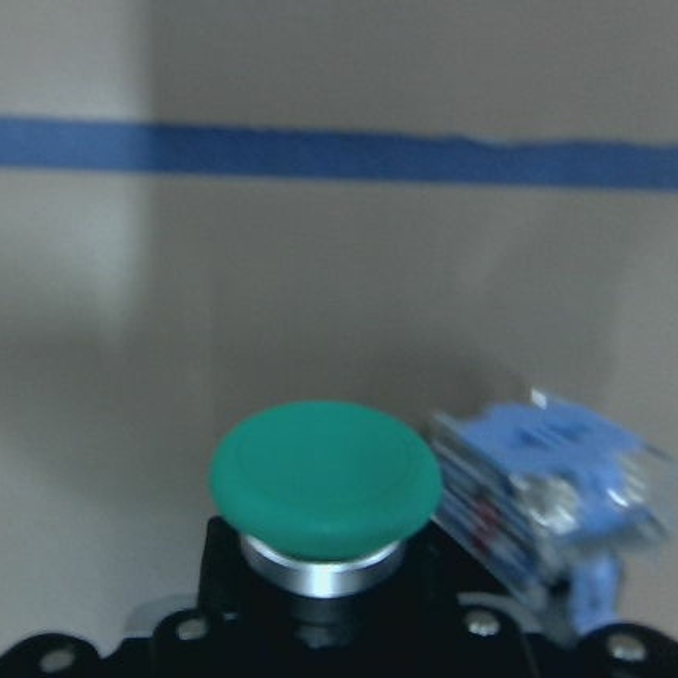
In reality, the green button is 40 millimeters wide.
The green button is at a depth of 126 millimeters.
